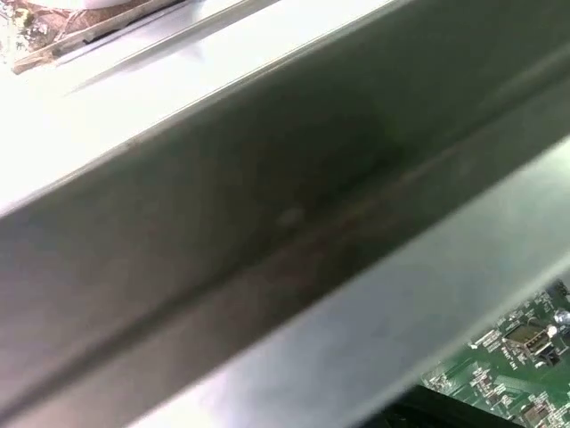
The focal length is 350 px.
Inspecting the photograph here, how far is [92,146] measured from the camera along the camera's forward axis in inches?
7.54

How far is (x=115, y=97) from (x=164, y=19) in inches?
2.10

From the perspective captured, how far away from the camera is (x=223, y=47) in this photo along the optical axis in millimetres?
202

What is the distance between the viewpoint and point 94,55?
0.193 metres

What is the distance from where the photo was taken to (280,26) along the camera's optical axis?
20.6cm

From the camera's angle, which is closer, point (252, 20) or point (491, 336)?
point (491, 336)

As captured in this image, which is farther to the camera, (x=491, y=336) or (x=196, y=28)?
(x=196, y=28)

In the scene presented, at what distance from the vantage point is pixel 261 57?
205 mm

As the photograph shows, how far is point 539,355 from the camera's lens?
0.179m

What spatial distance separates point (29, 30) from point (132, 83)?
0.176 ft

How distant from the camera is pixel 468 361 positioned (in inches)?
6.89

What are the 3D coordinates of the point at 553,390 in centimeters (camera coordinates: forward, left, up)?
(17.9, -13.8, -8.8)

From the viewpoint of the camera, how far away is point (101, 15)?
0.186 metres

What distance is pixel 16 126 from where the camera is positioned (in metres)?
0.186

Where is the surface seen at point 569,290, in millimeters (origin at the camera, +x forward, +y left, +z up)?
(194, -158, -40)

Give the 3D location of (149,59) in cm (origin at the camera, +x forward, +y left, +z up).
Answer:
(19.7, 7.6, 8.9)

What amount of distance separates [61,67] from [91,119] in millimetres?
32

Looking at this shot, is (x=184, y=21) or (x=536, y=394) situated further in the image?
(x=184, y=21)

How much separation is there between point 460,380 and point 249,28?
22.1 centimetres

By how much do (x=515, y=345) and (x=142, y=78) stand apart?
24.5 cm

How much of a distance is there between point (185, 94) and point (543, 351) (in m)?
0.235
